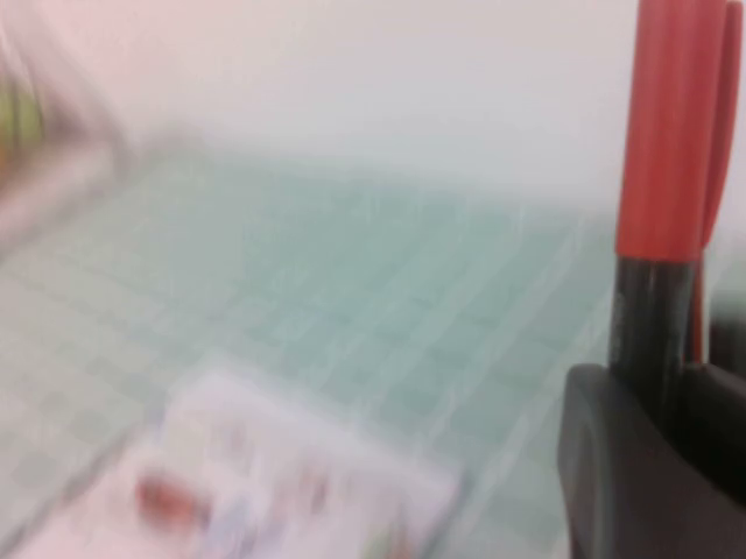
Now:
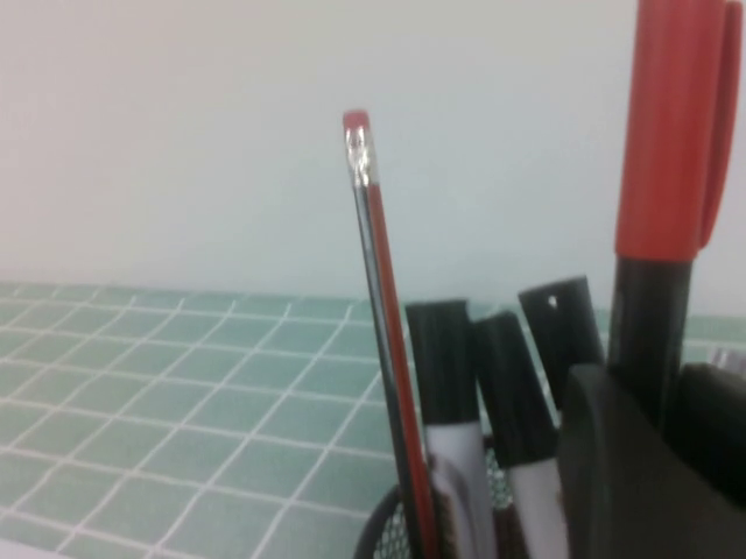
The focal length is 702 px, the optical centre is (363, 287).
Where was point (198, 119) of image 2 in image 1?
[447, 69]
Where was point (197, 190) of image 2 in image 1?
[435, 131]
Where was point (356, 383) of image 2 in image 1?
[573, 330]
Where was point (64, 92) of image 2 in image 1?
[328, 34]
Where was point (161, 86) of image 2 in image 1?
[417, 37]
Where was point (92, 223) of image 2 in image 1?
[336, 148]
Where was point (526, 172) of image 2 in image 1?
out of view
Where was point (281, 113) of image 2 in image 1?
[528, 71]
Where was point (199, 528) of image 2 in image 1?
[445, 436]
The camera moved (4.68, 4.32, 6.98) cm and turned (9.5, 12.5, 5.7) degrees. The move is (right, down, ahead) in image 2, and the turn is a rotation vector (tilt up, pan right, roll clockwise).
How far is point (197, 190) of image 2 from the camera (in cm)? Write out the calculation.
Same point in image 1: (435, 131)
Lens distortion: small
Without the rotation = (435, 131) rotated by (-9.5, -12.5, -5.7) degrees = (271, 251)
Disparity in x = 271 - 197 = 74 px
Pixels from centre = 271 - 363 = -92 px
Depth = (focal length * move right - pixels from centre * move ahead) / disparity = (702 * 4.68 - (-92) * 6.98) / 74 = (3285.36 - (-642.16)) / 74 = 3927.52 / 74 = 53.1 cm
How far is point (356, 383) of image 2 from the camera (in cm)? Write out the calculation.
Same point in image 1: (573, 330)
Lens distortion: small
Without the rotation = (573, 330) rotated by (-9.5, -12.5, -5.7) degrees = (425, 432)
Disparity in x = 425 - 356 = 69 px
Pixels from centre = 425 - 363 = 62 px
Depth = (focal length * move right - pixels from centre * move ahead) / disparity = (702 * 4.68 - 62 * 6.98) / 69 = (3285.36 - 432.76) / 69 = 2852.6 / 69 = 41.3 cm
